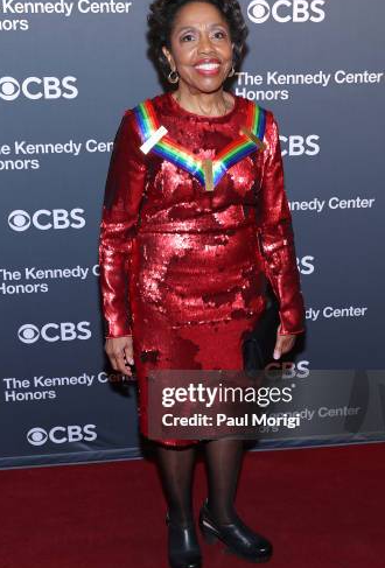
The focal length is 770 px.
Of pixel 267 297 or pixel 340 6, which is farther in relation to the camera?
pixel 340 6

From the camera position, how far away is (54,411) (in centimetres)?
328

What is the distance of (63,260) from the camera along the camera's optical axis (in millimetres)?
3102

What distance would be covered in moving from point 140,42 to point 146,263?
3.45 ft

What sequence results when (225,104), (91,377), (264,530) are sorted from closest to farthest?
(225,104)
(264,530)
(91,377)

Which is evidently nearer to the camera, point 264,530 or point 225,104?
point 225,104

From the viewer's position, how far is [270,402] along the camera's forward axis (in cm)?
304

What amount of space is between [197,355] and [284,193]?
57 centimetres

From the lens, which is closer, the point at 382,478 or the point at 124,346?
the point at 124,346

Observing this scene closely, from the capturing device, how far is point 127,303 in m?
2.35

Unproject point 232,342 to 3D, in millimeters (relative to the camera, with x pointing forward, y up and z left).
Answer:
(2354, -179, -124)

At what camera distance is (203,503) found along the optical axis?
9.43 ft

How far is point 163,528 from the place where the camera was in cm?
278

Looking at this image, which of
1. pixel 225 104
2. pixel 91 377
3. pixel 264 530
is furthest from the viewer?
pixel 91 377

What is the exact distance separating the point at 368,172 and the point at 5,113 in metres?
1.47

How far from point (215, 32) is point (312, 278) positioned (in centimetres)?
136

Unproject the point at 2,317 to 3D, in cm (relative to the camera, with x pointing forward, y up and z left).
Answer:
(312, -14, 77)

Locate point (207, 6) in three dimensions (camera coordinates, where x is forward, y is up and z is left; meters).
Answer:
(2.17, 0.79, -0.04)

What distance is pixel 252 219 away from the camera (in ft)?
7.69

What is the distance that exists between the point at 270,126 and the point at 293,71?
2.65 feet

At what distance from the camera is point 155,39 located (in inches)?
89.8

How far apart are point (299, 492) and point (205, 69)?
1703 millimetres

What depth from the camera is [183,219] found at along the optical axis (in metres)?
2.24
